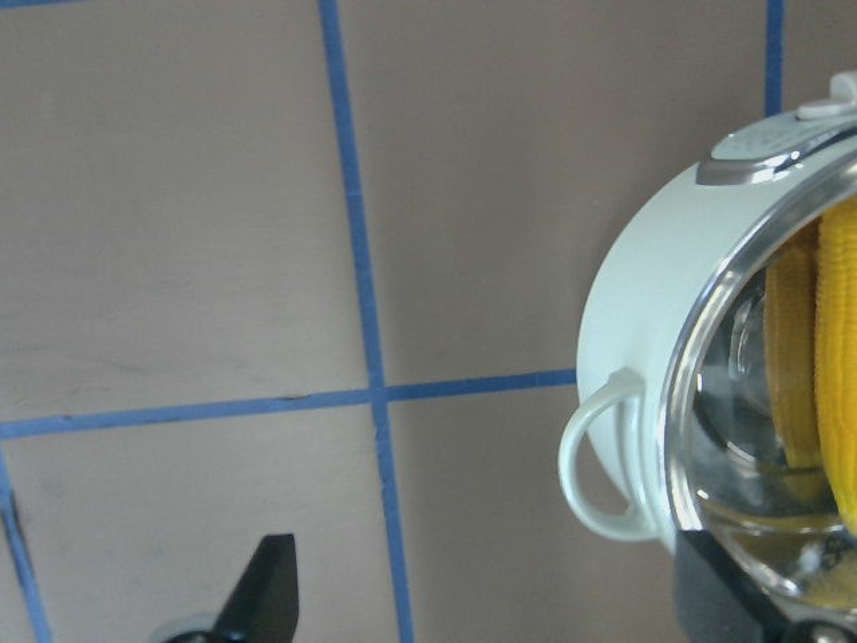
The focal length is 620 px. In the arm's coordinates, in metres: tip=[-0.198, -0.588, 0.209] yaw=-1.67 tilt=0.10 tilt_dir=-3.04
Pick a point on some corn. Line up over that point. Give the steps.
Corn: pixel (837, 233)
Spot straight below the gripper: (446, 351)
Gap right in the image ≈ 0.166 m
Gap up in the image ≈ 0.073 m
Image right, in the arm's axes = (cos(yaw), sin(yaw)) = (cos(-1.67), sin(-1.67)) = (-0.099, -0.995)
Image up, in the arm's axes = (-sin(yaw), cos(yaw)) = (0.995, -0.099)
Move = gap right * image right + gap up * image up = 0.166 * (-0.099, -0.995) + 0.073 * (0.995, -0.099) = (0.056, -0.172) m
New position = tip + move = (-0.198, -0.588) + (0.056, -0.172) = (-0.142, -0.760) m
Distance to move = sqrt(0.056^2 + (-0.172)^2) = 0.181 m
Already lined up (within 0.02 m)? 0.181 >= 0.02, so no
